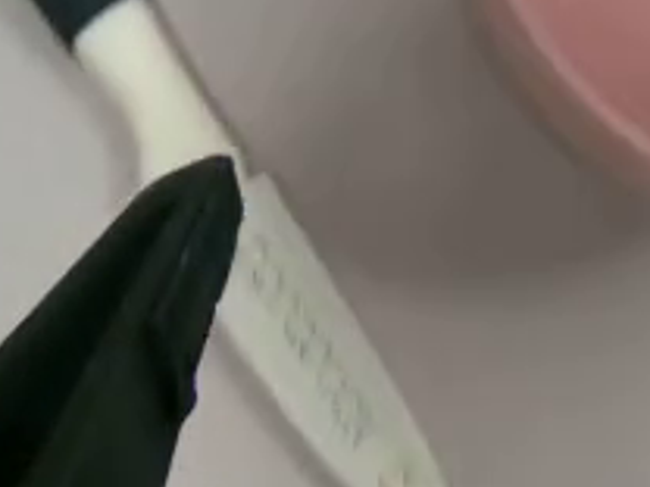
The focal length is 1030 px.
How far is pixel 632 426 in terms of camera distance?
0.265 metres

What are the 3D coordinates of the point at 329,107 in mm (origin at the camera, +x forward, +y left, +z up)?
(277, -2, 36)

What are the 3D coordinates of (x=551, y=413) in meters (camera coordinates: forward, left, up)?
(0.265, -0.059, -0.045)

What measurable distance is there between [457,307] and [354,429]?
42mm

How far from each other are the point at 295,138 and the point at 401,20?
0.148ft

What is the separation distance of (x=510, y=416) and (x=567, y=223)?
55 millimetres

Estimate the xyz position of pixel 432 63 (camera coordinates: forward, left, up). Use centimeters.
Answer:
(28.1, -3.0, 4.9)

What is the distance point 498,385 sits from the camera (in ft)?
0.871

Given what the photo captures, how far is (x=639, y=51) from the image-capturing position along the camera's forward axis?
0.284 m

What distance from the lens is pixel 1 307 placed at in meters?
0.263

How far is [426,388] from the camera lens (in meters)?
0.265

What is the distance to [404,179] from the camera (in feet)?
0.900

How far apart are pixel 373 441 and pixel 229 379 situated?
3.9 cm

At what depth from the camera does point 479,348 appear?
0.267 metres

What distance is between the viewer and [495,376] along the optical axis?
0.266 m

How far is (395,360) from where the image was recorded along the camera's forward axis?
266 millimetres
